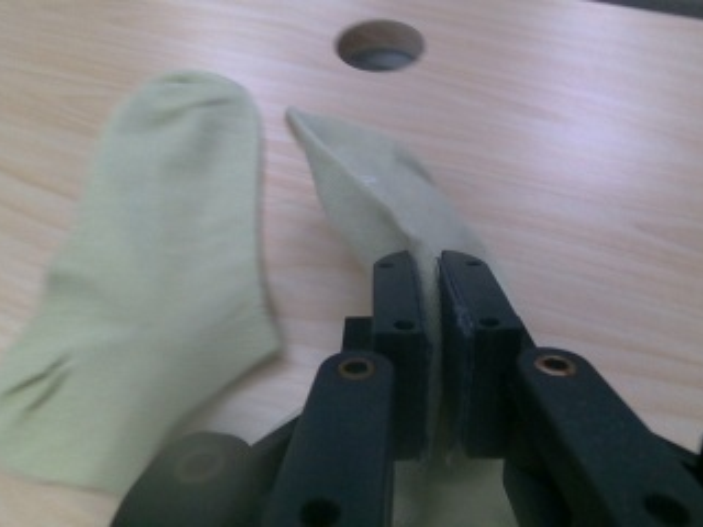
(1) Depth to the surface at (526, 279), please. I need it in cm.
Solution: 17.7 centimetres.
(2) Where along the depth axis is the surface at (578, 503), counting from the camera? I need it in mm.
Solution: 51 millimetres.
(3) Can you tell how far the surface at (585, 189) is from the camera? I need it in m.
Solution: 0.199 metres.
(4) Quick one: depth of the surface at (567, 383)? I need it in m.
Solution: 0.065 metres.
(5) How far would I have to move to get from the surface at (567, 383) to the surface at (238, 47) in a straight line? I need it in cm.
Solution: 25.5 centimetres.
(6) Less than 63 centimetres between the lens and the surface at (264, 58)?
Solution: Yes.
